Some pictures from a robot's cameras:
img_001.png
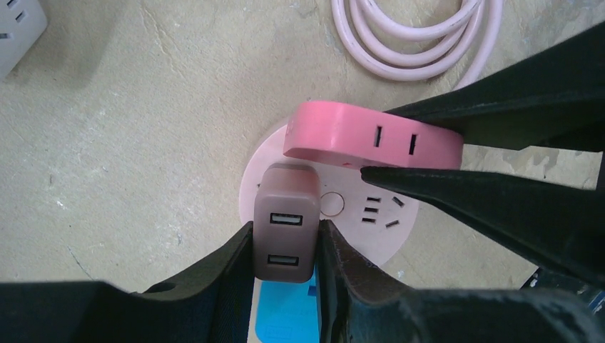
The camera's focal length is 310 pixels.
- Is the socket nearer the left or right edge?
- left
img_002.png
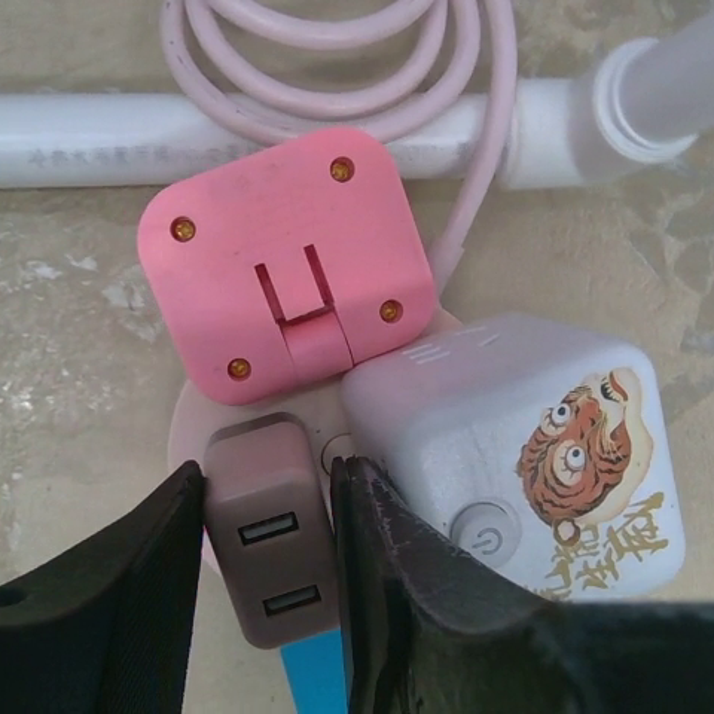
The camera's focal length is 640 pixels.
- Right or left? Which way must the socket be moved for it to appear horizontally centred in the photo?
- right
